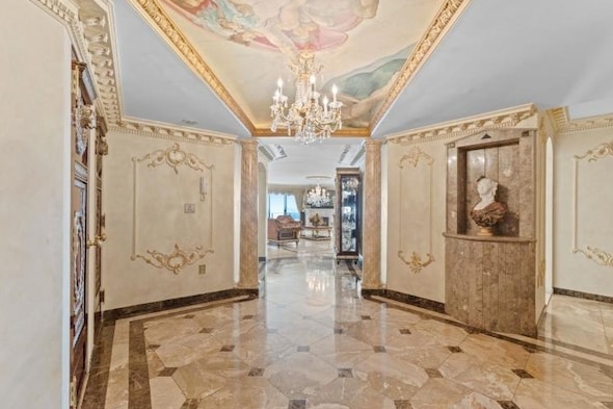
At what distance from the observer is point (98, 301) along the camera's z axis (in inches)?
137

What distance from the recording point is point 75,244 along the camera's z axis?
6.20 ft

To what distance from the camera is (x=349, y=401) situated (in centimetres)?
209

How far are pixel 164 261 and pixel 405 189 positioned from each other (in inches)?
148

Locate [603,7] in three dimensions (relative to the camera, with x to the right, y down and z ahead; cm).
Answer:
(185, -122, 174)

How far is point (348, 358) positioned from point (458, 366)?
3.25 feet

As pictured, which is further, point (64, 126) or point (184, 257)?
point (184, 257)

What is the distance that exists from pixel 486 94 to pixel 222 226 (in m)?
3.96

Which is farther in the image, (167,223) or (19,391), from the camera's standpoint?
(167,223)

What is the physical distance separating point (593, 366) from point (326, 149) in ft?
18.1

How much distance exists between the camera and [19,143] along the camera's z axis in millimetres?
1390

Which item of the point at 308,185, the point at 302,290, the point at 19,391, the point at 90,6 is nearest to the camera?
the point at 19,391

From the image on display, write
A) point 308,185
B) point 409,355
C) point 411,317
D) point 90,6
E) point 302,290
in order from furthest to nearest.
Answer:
point 308,185 > point 302,290 > point 411,317 > point 409,355 > point 90,6

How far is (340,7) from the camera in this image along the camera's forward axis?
214cm

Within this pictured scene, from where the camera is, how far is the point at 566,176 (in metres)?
4.48

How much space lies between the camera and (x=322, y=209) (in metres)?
16.8

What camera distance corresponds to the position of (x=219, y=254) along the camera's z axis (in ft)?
15.2

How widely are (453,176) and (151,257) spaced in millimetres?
4296

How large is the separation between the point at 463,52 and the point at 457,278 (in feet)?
8.60

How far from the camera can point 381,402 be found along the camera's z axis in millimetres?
2079

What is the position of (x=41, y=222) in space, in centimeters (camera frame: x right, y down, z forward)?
(-132, 9, 148)

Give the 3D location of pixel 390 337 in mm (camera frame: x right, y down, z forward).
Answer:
(941, 1488, 3152)

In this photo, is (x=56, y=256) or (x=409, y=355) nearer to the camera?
(x=56, y=256)
